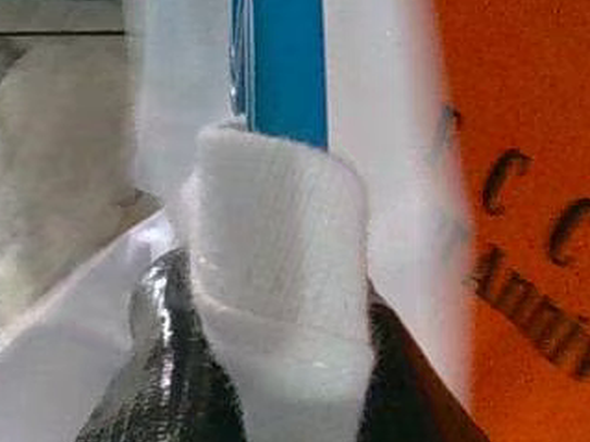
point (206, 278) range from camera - 0.065m
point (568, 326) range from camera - 0.255m
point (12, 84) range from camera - 1.117m
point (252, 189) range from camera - 0.065m
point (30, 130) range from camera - 1.062m
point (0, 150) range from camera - 1.026m
